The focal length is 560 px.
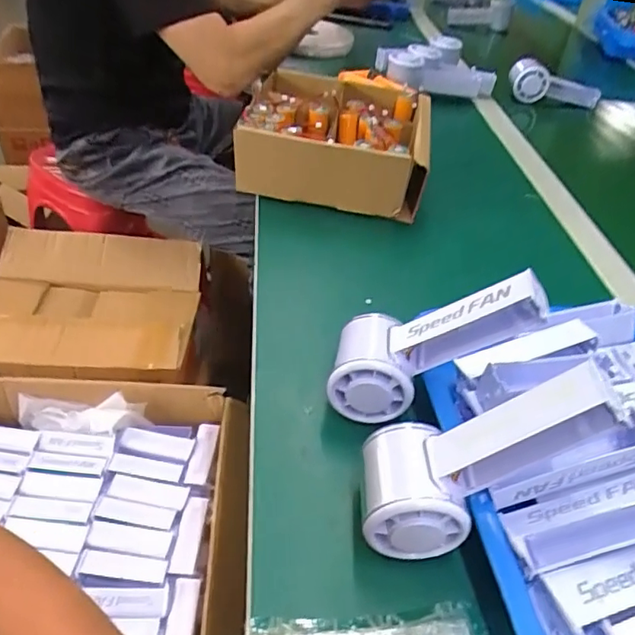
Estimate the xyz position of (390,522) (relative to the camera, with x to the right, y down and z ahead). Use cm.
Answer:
(3.9, 11.0, 30.0)

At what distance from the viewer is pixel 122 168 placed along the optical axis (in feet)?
3.49

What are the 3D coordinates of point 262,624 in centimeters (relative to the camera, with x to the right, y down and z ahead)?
(-2.9, 16.1, 29.3)

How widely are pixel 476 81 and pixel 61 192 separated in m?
0.87

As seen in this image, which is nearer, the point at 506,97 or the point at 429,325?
the point at 429,325

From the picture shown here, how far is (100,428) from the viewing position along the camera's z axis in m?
0.81

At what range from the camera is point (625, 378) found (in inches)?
15.11

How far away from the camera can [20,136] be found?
2.02m

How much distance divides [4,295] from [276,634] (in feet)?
3.37

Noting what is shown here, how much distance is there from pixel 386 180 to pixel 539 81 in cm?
58.9

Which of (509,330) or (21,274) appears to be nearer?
(509,330)

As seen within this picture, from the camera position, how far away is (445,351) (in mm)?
375

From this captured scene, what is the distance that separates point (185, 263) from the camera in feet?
3.82

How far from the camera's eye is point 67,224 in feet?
4.05

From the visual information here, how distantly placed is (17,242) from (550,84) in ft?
3.57

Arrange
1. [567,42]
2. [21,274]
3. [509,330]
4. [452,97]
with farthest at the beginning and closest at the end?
[567,42]
[21,274]
[452,97]
[509,330]

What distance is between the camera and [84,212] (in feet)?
3.92

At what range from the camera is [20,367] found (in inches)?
36.93

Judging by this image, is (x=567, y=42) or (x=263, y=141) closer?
(x=263, y=141)

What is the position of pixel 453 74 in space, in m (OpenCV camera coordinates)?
(0.231, -0.412, 0.954)

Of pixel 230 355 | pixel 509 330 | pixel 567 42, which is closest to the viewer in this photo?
pixel 509 330

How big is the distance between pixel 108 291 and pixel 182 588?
0.65 metres

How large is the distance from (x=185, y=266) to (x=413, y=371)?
86.8cm
